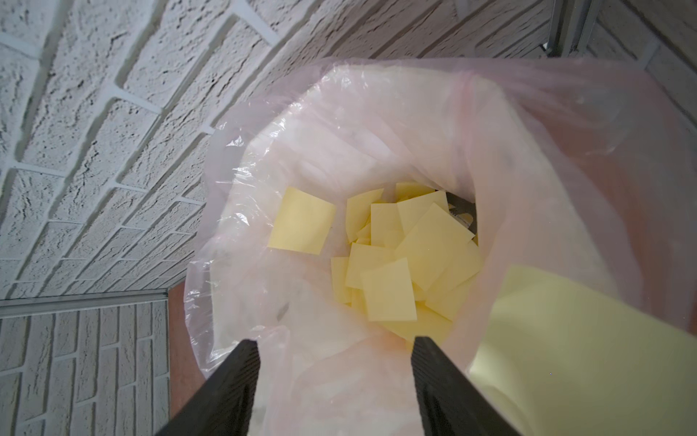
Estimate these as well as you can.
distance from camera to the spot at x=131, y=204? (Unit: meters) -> 0.410
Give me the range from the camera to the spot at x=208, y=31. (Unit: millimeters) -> 220
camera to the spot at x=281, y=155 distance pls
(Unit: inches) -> 7.4
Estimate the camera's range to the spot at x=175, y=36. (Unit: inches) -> 8.5
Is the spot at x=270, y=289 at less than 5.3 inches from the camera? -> No.
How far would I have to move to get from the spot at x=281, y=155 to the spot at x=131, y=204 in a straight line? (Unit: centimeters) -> 37.6
